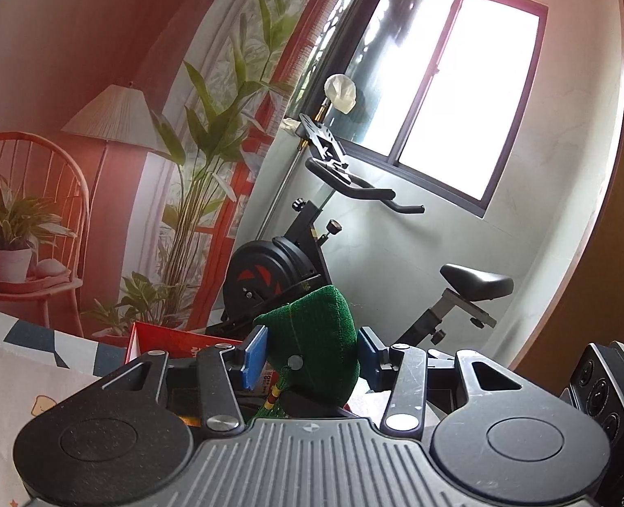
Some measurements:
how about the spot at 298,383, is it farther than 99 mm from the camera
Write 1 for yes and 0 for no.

1

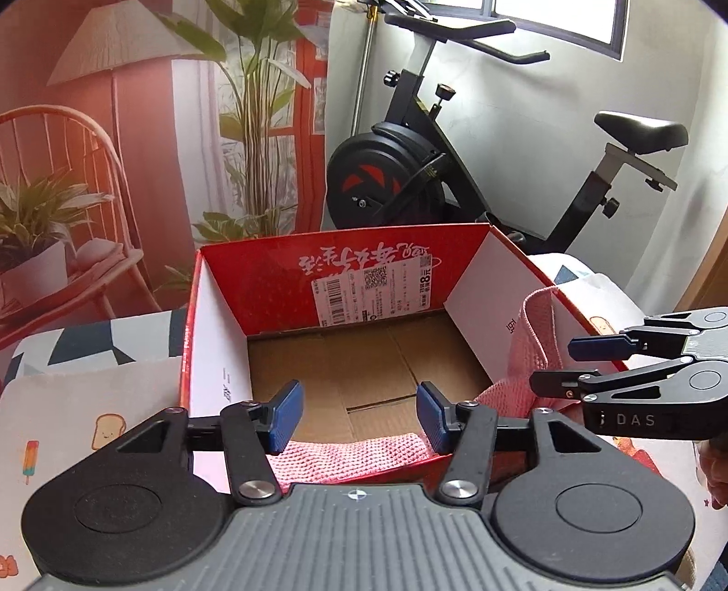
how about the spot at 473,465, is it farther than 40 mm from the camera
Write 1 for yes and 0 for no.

1

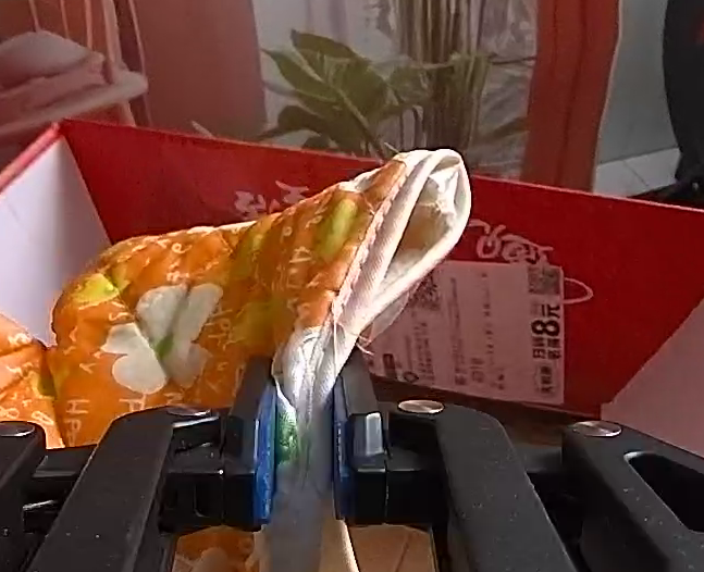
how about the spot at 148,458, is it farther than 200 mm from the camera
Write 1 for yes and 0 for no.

0

